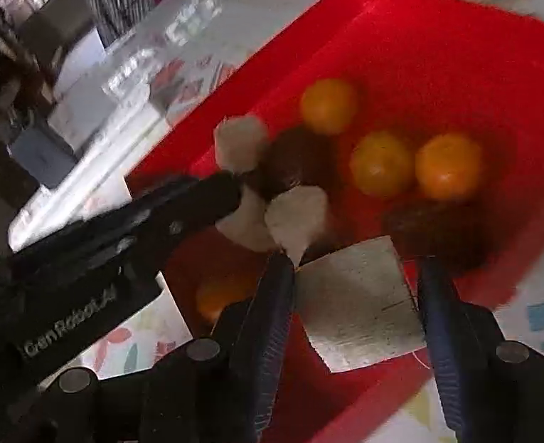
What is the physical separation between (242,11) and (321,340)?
439 millimetres

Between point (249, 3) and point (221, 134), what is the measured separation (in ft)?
1.003

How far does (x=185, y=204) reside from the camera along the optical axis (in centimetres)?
16.6

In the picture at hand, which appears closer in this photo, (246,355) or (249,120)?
(246,355)

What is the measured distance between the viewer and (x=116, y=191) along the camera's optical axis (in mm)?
386

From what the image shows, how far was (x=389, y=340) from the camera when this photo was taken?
113mm

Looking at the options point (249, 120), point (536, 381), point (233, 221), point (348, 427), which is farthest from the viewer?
point (249, 120)

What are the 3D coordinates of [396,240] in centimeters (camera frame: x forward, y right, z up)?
(16.9, 4.9, -0.8)

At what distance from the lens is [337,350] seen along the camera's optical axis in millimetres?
119

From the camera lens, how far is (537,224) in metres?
0.138

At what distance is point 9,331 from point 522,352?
120mm

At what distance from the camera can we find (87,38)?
395.6 cm

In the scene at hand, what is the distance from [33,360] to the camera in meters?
0.102

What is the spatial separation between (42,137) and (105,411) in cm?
35.7

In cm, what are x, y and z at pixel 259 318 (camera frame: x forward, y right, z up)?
(9.9, -0.3, -2.2)

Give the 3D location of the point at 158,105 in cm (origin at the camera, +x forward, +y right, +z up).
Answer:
(40.9, -11.4, 10.9)

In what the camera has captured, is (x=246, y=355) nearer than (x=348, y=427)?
Yes

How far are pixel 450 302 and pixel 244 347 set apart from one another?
0.047 meters

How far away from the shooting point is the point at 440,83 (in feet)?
0.773

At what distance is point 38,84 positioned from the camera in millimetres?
3294

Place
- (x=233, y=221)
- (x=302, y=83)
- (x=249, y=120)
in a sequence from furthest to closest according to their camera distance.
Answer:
(x=302, y=83)
(x=249, y=120)
(x=233, y=221)

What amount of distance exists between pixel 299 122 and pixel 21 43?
4.322 meters

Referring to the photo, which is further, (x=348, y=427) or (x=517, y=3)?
(x=517, y=3)
